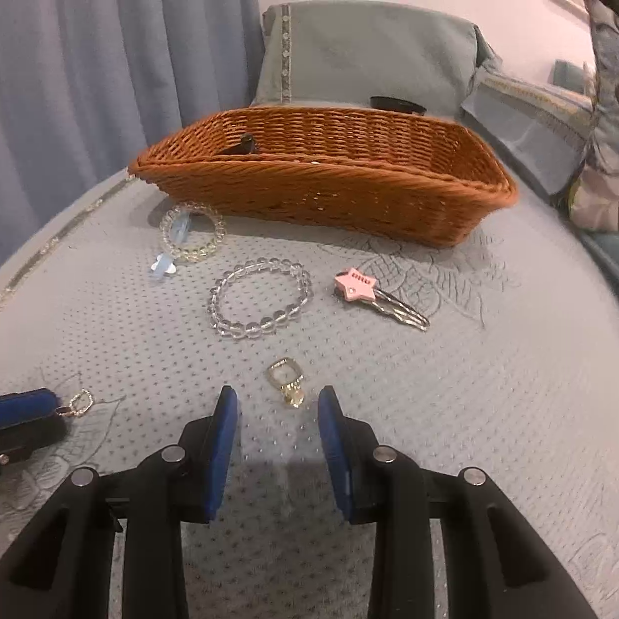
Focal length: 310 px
Query: Drawing a vertical line through the pink star hair clip, how many of the blue charm and the pink star hair clip lie strictly to its left in the picture: none or one?
Result: one
Query: In the camera image, the gold earring is present on which side of the blue charm: right or left?
Result: right
Query: If y counts upward from the bottom of the image, does max(y of the gold earring, y of the blue charm) equal the y of the gold earring?
Result: no
Query: Suppose the blue charm and the gold earring were aligned directly in front of the lens, one behind the other. Which would hide the other, the gold earring or the blue charm?
Result: the gold earring
